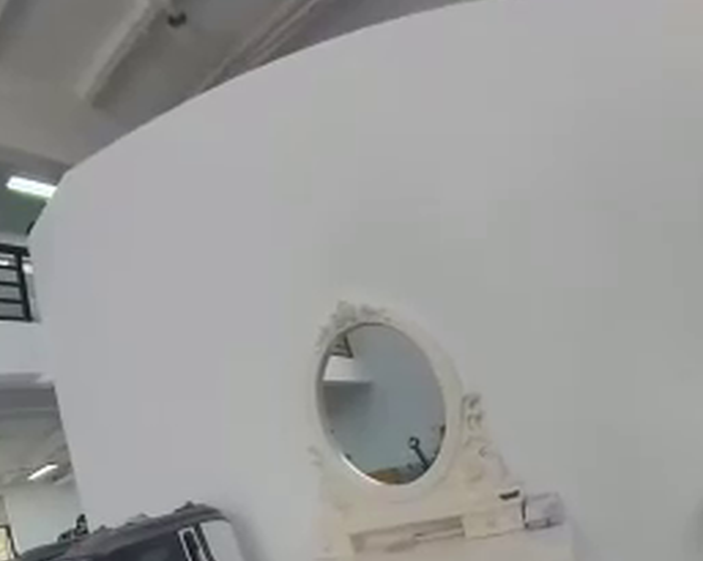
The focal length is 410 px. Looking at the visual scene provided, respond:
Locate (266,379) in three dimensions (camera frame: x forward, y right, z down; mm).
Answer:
(1657, -334, 394)

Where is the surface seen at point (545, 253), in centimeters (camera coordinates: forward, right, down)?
(135.2, 59.0, -10.2)

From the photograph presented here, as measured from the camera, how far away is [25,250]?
10.165 ft

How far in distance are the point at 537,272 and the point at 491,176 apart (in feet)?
1.125

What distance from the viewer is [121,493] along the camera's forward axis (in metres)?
1.929

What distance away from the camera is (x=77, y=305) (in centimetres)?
242.5

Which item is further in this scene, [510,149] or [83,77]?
[83,77]

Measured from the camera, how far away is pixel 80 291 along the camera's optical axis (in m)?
2.436

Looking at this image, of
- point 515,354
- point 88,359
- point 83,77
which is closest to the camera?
point 515,354

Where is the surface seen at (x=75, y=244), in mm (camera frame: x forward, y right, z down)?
(2569, -1884, -372)

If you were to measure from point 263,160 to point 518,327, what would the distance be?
4.046ft

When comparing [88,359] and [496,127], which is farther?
[88,359]

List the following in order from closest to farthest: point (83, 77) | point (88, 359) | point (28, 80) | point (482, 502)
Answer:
point (482, 502) < point (88, 359) < point (28, 80) < point (83, 77)

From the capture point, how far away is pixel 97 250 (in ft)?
7.905

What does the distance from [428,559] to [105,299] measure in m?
2.257

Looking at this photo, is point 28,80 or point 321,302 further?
point 28,80

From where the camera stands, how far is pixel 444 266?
146.7 centimetres

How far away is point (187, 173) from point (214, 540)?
1.800 metres

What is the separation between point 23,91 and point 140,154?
3588 millimetres

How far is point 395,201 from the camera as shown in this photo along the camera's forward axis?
1587mm

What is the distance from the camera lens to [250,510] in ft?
5.086

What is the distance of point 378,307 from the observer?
4.980ft

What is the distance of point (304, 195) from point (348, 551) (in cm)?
136.4
